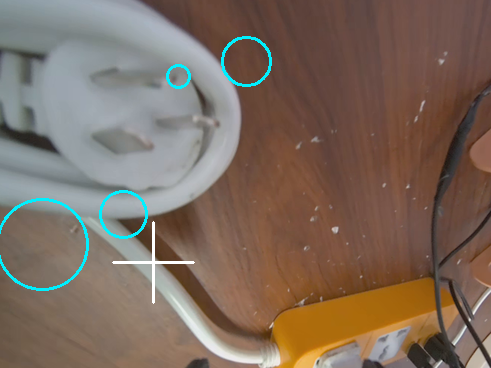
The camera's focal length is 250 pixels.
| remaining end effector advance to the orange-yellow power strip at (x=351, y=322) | 60mm |
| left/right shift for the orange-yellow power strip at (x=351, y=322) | right by 46mm |
